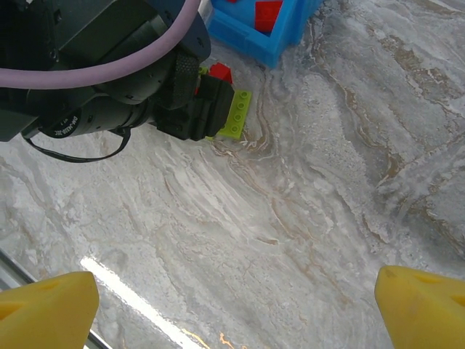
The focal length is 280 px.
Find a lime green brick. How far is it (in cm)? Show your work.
Pixel: (233, 127)
Opposite edges: (228, 136), (242, 90)
Size in the image = sqrt((242 - 228)^2 + (136 - 90)^2) = 48 px
Physical size ≈ 6.3 cm
Distance from the camera = focal length * physical size / size in the image = 280 * 6.3 / 48 = 36.8 cm
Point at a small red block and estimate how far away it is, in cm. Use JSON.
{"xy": [267, 10], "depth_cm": 37.2}
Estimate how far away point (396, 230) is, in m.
0.318
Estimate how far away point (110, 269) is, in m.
0.333
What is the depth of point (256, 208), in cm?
33.6
